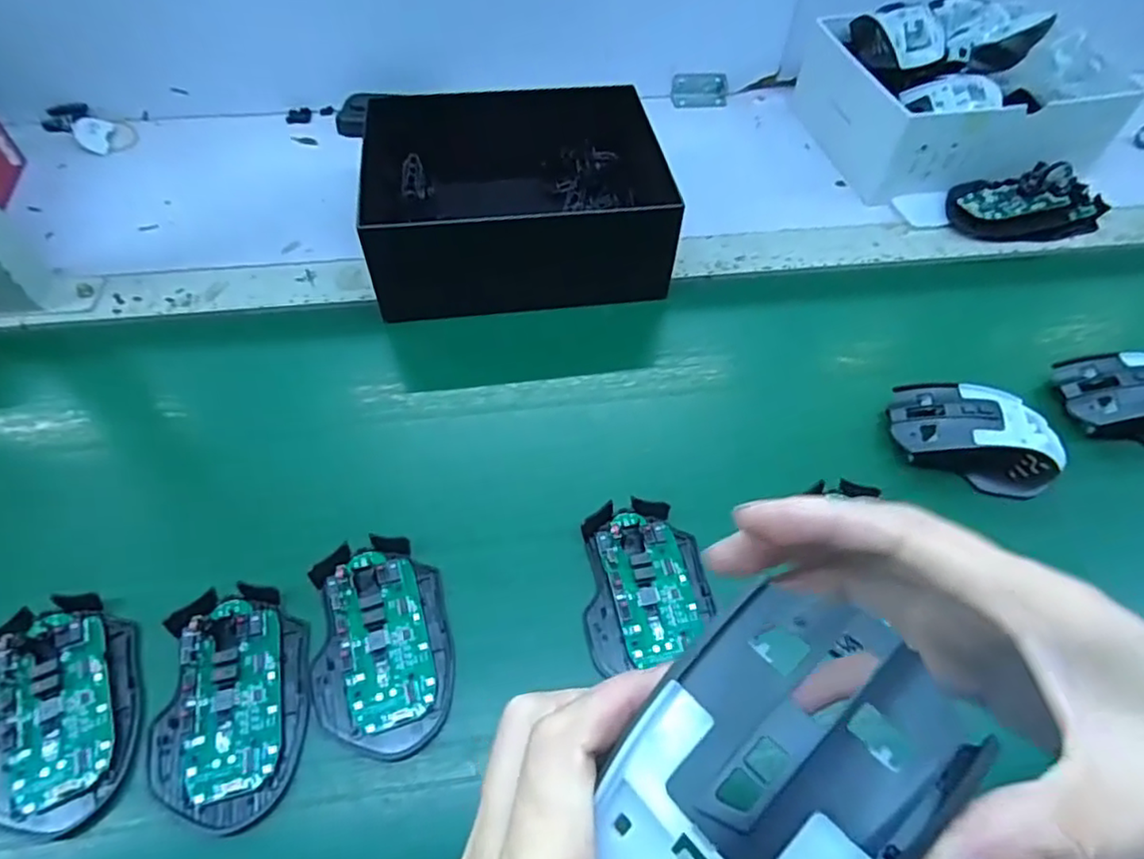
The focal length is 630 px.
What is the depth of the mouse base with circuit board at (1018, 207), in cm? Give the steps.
Opposite edges: (953, 227), (1098, 194)
Actual size ≈ 13.4 cm
Size in the image = sqrt((1098 - 953)^2 + (227 - 194)^2) = 149 px
Depth = focal length * actual size / size in the image = 630 * 13.4 / 149 = 56.7 cm
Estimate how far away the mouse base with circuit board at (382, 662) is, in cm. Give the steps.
Opposite edges: (384, 536), (387, 761)
Actual size ≈ 12.3 cm
Size in the image = sqrt((387 - 384)^2 + (761 - 536)^2) = 225 px
Depth = focal length * actual size / size in the image = 630 * 12.3 / 225 = 34.4 cm
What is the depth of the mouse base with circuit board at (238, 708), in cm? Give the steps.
Opposite edges: (249, 583), (212, 832)
Actual size ≈ 13.0 cm
Size in the image = sqrt((249 - 212)^2 + (832 - 583)^2) = 252 px
Depth = focal length * actual size / size in the image = 630 * 13.0 / 252 = 32.5 cm
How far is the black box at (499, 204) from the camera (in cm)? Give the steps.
Opposite edges: (357, 204), (684, 204)
Actual size ≈ 27.2 cm
Size in the image = 684 - 357 = 327 px
Depth = focal length * actual size / size in the image = 630 * 27.2 / 327 = 52.4 cm
